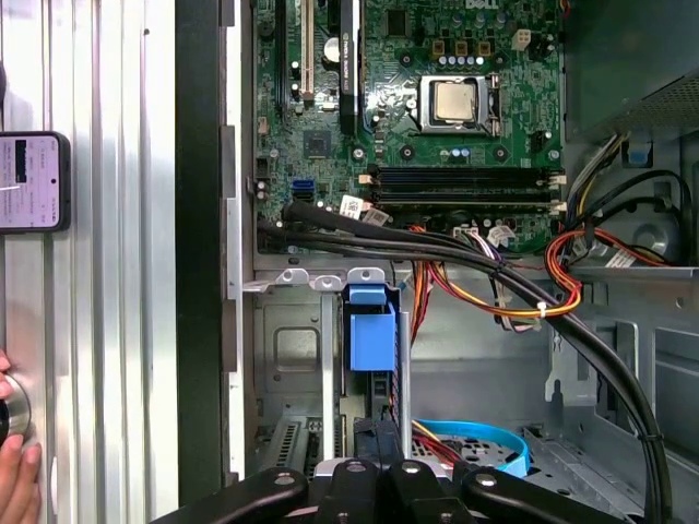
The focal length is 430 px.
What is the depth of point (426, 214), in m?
0.337
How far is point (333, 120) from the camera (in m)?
0.338
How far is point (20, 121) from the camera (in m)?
0.349
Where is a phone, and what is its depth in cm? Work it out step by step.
Location: (33, 180)
Edges: (35, 131), (35, 231)
Span in the image = 231 - 131 = 100 px
Physical span ≈ 7.9 cm
Distance from the camera = focal length · physical span / span in the image = 430 · 7.9 / 100 = 34.0 cm
